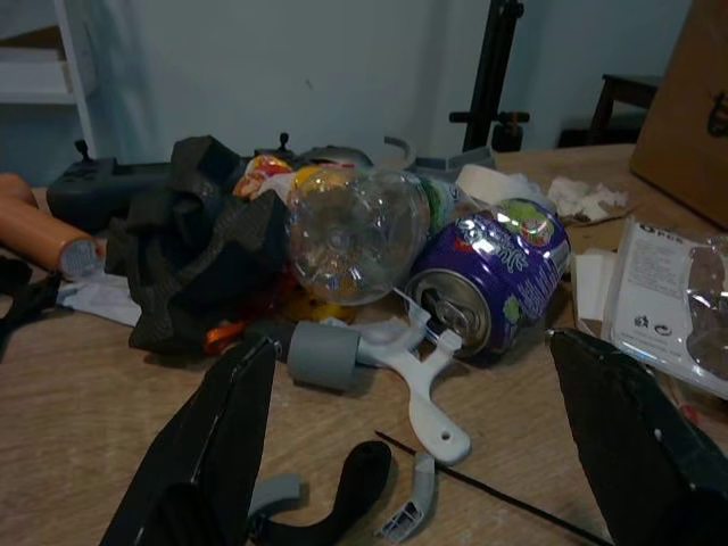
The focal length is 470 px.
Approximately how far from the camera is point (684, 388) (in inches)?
9.02

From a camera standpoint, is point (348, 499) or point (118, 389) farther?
point (118, 389)

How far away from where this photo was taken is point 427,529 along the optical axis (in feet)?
0.553

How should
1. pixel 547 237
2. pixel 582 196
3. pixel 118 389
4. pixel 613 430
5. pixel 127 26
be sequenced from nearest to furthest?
1. pixel 613 430
2. pixel 118 389
3. pixel 547 237
4. pixel 582 196
5. pixel 127 26

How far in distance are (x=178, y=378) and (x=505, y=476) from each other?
15.7cm

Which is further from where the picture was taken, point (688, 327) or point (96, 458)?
point (688, 327)

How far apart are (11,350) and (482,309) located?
23.5 cm

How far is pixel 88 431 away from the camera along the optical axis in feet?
0.641

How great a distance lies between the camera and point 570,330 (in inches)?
3.99

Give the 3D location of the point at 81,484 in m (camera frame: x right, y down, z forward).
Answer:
(-0.109, 0.081, 0.175)

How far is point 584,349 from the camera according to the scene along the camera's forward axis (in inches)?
3.59

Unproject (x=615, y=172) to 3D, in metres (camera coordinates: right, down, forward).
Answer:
(0.292, -0.118, 0.542)

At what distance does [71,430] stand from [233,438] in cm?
16.2

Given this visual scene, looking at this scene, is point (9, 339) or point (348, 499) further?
point (9, 339)

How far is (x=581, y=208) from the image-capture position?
1.305 ft

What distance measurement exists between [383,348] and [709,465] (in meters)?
0.179

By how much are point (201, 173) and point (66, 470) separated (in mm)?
143

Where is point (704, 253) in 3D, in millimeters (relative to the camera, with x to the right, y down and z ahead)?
(213, -12, 290)

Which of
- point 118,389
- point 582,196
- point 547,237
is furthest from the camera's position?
point 582,196

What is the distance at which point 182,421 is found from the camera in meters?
0.072

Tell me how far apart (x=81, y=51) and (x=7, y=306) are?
103.0 centimetres

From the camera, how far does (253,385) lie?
87 millimetres

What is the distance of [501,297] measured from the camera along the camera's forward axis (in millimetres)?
227
